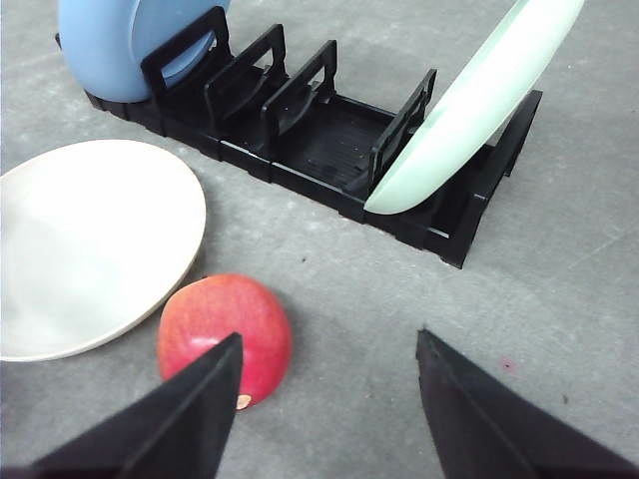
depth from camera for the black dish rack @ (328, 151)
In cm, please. 40.8 cm
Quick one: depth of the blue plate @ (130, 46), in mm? 352 mm
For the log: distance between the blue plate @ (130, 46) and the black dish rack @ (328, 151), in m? 0.178 m
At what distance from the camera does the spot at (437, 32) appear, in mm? 519 mm
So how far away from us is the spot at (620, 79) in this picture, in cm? 45.5 cm
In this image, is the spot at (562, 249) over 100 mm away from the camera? Yes
